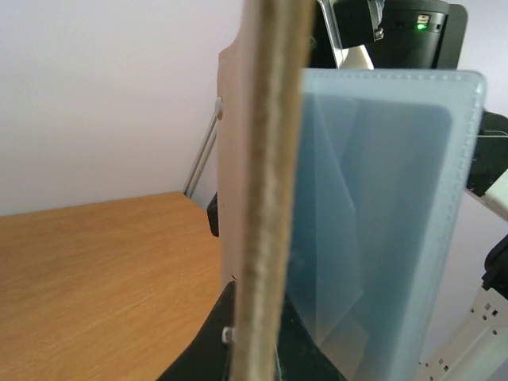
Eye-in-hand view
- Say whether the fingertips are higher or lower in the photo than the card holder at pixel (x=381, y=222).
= lower
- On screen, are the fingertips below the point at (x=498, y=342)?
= no
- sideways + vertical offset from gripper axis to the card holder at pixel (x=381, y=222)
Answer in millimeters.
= 38 right, 22 up
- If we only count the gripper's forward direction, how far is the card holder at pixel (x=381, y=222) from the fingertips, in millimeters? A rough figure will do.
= 8
